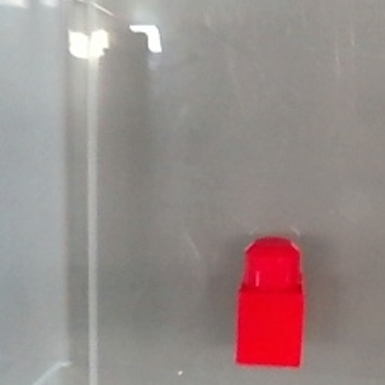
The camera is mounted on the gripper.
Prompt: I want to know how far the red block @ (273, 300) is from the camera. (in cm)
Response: approx. 29.1 cm

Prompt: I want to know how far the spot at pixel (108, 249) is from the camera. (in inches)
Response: approx. 13.5 in

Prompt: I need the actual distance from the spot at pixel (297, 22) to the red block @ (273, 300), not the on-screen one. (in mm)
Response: approx. 130 mm

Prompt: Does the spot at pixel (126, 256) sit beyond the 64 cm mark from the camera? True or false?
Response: false

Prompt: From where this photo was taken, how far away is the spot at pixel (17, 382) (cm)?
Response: approx. 32.1 cm

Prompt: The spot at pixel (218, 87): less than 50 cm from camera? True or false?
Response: true

